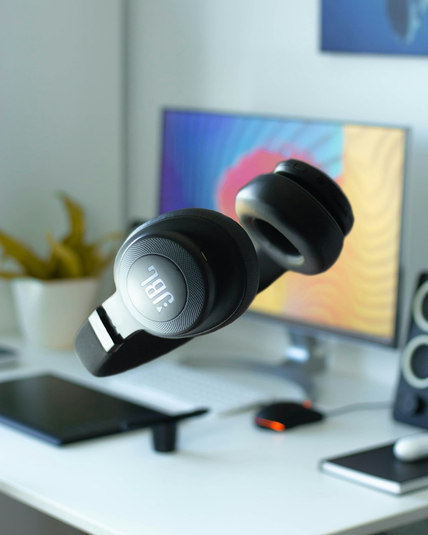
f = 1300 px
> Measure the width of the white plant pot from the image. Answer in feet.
0.5 feet
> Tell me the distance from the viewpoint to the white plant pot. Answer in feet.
7.0 feet
